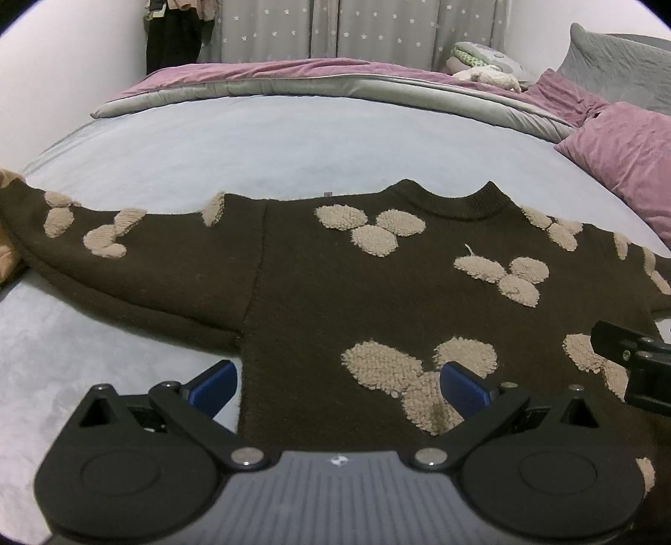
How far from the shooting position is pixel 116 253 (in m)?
0.24

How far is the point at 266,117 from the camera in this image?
615 millimetres

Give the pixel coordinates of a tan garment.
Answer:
(9,260)

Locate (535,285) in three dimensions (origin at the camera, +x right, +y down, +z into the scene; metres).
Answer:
(0.179, -0.004, 0.244)

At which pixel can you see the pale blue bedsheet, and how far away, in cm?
(252, 143), 48.2 cm

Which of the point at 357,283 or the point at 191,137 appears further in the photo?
the point at 191,137

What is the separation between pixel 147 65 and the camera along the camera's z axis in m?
1.53

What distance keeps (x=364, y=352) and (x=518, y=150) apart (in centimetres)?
69.8

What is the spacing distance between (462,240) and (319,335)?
7.01 inches

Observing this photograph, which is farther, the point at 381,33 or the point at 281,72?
the point at 381,33

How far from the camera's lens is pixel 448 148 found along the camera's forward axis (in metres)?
0.52

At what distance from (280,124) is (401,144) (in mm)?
256

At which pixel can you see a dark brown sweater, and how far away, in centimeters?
[319, 285], 22.6 centimeters

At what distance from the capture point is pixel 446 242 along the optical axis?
0.925 feet

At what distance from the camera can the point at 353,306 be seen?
8.50 inches

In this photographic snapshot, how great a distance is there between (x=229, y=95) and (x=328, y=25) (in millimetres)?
1447

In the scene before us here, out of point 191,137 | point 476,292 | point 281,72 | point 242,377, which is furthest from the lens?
point 281,72

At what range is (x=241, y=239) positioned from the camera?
24.8 cm

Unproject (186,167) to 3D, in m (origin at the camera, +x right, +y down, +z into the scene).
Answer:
(-0.231, -0.184, 0.405)

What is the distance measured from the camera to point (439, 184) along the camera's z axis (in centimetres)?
39.7
